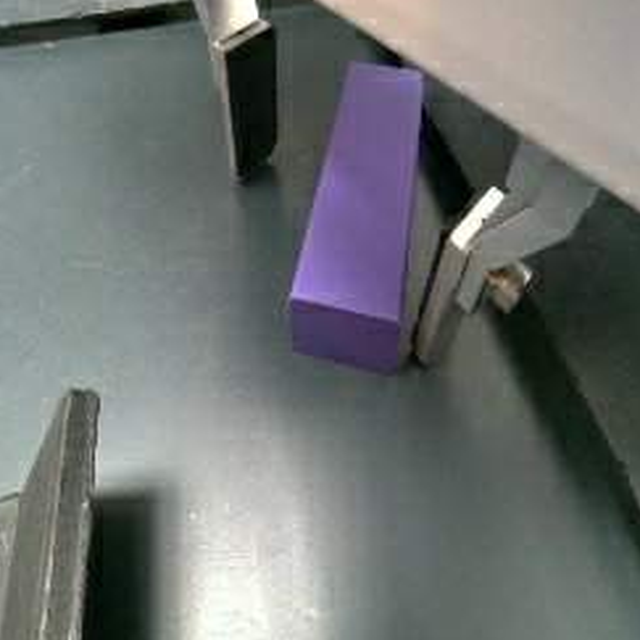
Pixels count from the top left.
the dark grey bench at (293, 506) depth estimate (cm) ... 11.0
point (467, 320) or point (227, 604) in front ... point (227, 604)
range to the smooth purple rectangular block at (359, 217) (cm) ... 13.1
